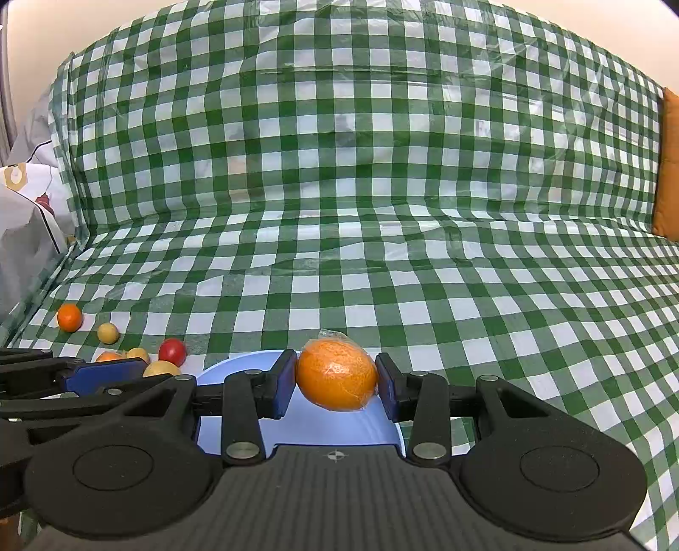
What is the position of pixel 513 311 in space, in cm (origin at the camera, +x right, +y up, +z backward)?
(21.6, -3.4, -34.5)

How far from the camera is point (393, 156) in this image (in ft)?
1.66

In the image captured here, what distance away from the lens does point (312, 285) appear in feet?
1.28

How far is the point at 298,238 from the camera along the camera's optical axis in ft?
1.53

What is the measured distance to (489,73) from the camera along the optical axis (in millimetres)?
427

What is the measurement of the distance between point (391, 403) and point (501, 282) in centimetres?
36.1

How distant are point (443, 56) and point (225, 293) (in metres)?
0.52

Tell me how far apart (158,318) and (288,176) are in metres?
0.31

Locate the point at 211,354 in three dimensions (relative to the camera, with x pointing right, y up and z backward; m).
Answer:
(-0.135, -0.075, -0.314)

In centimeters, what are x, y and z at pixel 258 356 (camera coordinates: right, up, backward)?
(-7.2, -6.7, -27.9)

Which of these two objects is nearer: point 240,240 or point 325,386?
point 325,386

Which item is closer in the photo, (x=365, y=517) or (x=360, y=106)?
(x=365, y=517)

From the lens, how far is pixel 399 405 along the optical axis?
9.3 centimetres

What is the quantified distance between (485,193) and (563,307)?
275 millimetres

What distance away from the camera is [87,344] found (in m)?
0.31

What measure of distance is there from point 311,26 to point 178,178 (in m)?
0.35

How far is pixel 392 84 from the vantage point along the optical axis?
0.45 meters

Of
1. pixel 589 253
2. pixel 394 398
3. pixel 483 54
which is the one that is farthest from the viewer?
pixel 589 253

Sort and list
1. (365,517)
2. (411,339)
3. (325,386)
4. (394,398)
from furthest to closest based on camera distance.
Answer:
1. (411,339)
2. (325,386)
3. (394,398)
4. (365,517)

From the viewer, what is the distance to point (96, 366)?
13.7 cm

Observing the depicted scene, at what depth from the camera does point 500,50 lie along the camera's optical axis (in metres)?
0.41

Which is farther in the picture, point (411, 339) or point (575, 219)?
point (575, 219)

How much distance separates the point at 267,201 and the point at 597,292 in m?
0.58
